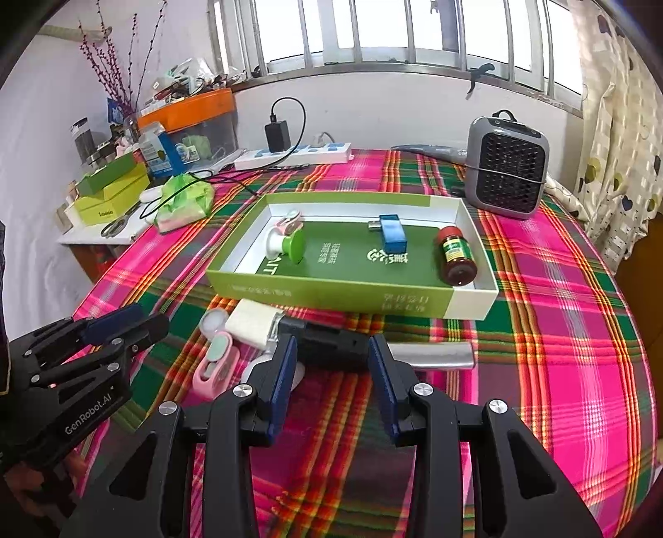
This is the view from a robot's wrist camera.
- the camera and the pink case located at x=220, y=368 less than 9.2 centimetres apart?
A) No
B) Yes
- A
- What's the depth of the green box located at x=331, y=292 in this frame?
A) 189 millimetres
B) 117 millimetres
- A
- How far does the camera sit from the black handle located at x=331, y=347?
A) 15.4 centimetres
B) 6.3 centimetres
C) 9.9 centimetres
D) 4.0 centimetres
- A
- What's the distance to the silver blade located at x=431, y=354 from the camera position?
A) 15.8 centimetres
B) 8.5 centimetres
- A
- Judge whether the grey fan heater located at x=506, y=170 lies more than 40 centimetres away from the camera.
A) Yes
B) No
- B
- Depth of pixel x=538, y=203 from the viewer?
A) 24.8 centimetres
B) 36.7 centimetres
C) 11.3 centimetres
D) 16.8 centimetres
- A
